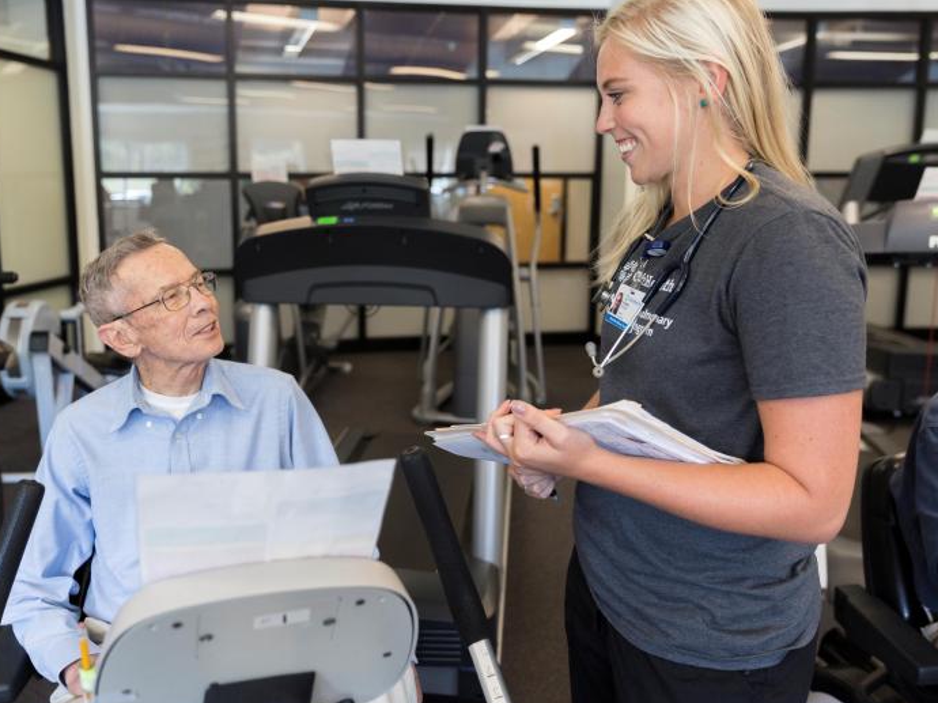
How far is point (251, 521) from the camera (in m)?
0.861
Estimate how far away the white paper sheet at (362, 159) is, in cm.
288.3
